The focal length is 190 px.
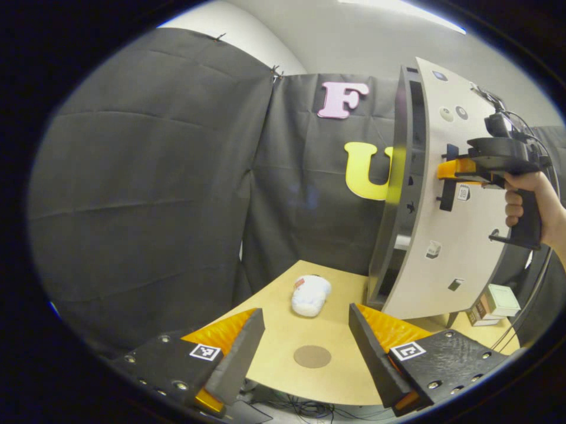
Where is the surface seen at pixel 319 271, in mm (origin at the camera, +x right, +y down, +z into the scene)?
(195, 372, 963)

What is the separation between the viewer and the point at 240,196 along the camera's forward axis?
1.063 meters

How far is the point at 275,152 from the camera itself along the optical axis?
3.463 feet

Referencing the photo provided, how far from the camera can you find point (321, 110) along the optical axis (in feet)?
3.170

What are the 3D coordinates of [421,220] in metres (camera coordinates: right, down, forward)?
(0.304, 0.020, 0.334)

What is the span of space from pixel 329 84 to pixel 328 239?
1.121m

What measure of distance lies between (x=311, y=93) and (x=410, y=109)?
0.840m

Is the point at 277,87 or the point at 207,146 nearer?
the point at 207,146

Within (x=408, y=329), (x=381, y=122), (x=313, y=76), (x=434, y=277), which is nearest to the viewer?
(x=408, y=329)

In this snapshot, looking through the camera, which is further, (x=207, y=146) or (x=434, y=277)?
(x=207, y=146)

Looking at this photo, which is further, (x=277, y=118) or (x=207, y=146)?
(x=277, y=118)

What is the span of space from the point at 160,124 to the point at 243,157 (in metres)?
0.533

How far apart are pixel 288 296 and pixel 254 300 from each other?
0.143 meters

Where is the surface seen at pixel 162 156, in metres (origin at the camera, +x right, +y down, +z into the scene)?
(-0.549, -0.281, 0.686)

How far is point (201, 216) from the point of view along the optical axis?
90.3 centimetres

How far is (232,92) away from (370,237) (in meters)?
1.217

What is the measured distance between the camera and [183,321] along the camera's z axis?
82.6 centimetres

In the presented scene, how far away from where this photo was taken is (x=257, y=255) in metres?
1.204

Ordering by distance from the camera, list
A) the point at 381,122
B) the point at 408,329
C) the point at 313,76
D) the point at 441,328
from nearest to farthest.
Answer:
1. the point at 408,329
2. the point at 441,328
3. the point at 381,122
4. the point at 313,76

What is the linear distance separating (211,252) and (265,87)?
1252 mm

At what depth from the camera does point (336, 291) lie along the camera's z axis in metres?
0.761

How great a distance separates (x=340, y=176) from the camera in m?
0.937

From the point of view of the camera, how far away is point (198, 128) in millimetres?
784
